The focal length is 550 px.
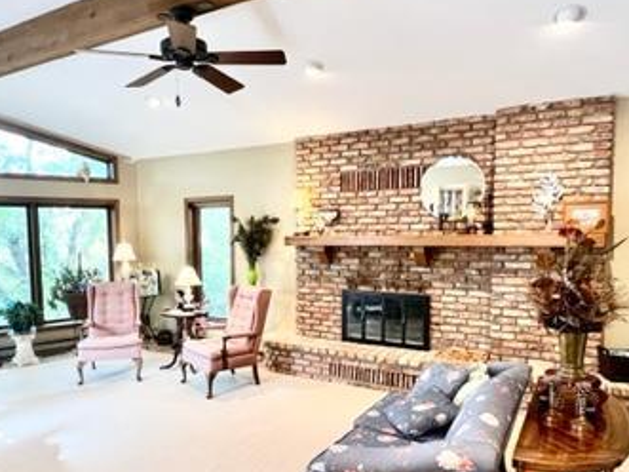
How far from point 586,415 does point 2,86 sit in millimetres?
6008

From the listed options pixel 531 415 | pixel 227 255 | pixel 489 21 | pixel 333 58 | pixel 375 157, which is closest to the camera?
pixel 531 415

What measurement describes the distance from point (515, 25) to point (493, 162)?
63.6 inches

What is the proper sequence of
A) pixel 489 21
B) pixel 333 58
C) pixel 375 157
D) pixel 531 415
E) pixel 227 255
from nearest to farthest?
pixel 531 415 < pixel 489 21 < pixel 333 58 < pixel 375 157 < pixel 227 255

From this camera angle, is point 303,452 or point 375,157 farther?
point 375,157

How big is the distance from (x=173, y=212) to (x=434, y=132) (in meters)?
3.76

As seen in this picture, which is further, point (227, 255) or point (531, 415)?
point (227, 255)

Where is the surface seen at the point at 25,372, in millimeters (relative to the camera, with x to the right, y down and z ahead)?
(-3304, 1560, 5918)

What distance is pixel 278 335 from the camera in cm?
629

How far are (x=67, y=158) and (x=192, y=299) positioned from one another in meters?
2.56

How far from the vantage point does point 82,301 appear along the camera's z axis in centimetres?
696

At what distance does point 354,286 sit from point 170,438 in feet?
8.77

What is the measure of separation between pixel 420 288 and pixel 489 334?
80 centimetres

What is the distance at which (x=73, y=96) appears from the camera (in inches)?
227

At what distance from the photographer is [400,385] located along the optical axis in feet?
17.3

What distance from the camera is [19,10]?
150 inches

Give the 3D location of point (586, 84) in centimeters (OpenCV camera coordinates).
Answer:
(212, -117, 456)

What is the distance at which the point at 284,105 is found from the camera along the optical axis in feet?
18.2

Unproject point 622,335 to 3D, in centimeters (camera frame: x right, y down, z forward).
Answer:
(254, 85, 466)

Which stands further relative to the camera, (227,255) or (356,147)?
(227,255)

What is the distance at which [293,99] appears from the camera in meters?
5.40

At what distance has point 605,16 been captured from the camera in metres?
3.61

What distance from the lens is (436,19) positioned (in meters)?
3.81
